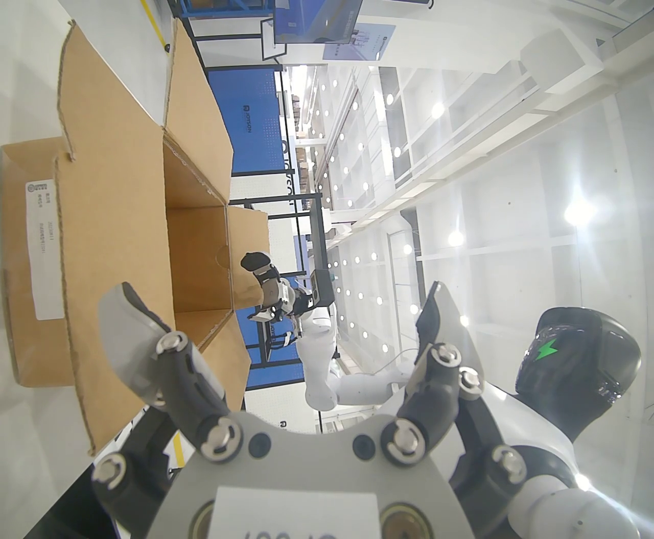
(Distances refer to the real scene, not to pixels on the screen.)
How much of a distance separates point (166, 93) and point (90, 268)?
19.5 centimetres

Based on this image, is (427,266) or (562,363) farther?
(427,266)

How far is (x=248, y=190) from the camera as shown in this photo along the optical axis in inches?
125.64

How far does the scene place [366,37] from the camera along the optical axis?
2552 millimetres

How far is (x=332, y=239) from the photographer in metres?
6.456

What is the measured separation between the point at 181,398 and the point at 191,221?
1.671ft

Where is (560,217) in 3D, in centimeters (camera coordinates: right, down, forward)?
(333.3, -75.5, 307.4)

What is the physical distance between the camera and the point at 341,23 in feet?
6.845

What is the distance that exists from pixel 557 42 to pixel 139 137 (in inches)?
170.89

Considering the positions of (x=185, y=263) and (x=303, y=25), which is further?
(x=303, y=25)

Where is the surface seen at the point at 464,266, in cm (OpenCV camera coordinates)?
(264.0, -13.3, 419.4)

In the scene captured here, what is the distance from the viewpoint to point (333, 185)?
6412 millimetres

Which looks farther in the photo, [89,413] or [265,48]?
[265,48]

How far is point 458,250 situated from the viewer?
4.284 m

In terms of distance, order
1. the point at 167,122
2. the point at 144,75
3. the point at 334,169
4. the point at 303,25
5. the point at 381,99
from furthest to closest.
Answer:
the point at 334,169
the point at 381,99
the point at 303,25
the point at 144,75
the point at 167,122

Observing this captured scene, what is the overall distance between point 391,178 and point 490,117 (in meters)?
1.894

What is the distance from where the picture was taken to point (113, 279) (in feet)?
0.468

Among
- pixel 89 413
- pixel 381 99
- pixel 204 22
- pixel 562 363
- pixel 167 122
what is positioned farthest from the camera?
pixel 381 99

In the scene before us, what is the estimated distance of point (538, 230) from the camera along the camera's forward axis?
329.3cm

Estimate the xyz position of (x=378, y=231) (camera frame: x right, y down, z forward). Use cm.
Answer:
(161.3, -102.7, 599.8)

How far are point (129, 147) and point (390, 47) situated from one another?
12.242ft

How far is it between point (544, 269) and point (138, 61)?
5.010 m

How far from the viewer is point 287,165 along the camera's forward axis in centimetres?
333.5
